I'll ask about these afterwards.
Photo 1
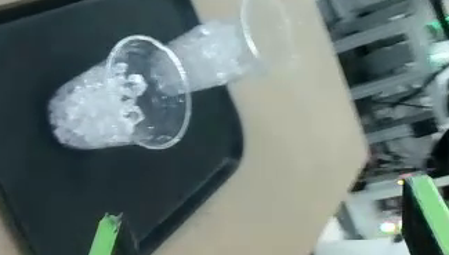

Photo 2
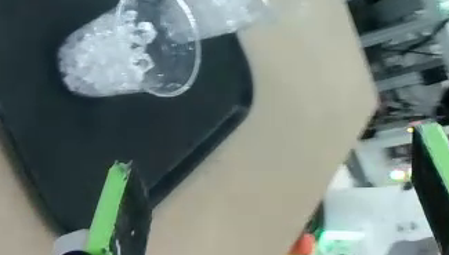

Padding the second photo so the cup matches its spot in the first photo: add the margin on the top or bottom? top
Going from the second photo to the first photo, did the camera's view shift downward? no
